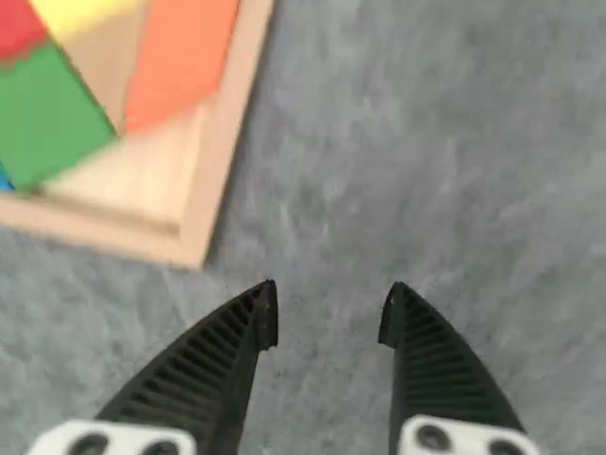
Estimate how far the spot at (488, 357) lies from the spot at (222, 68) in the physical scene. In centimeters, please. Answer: About 14.4 centimeters
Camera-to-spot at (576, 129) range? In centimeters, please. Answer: About 16.4 centimeters
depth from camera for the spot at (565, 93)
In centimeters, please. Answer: About 16.2 centimeters
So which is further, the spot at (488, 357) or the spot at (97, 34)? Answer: The spot at (488, 357)
